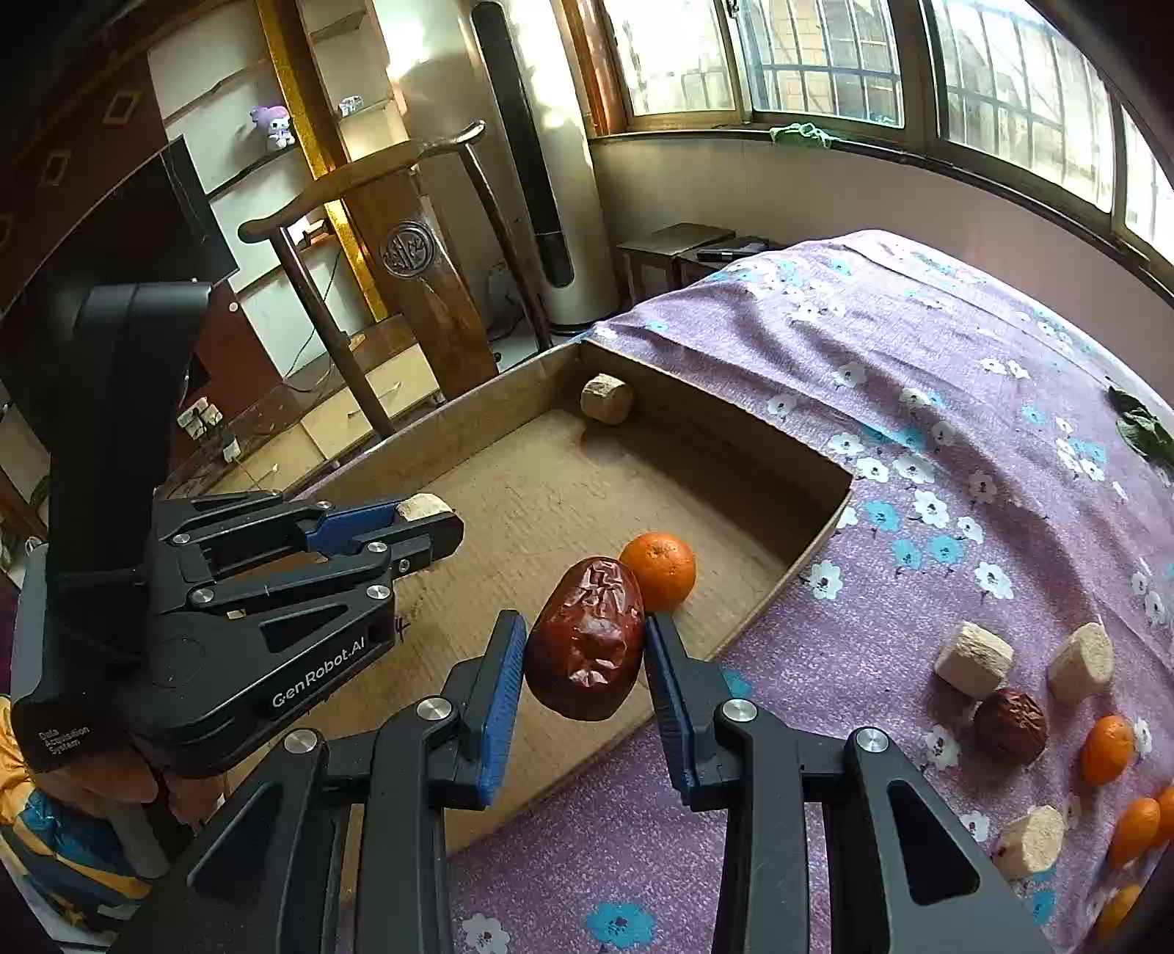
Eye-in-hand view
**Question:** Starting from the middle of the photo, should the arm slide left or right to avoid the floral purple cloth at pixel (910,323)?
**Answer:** Left

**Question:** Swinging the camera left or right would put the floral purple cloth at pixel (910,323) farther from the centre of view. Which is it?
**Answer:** Left

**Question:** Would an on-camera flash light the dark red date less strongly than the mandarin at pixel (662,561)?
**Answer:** No

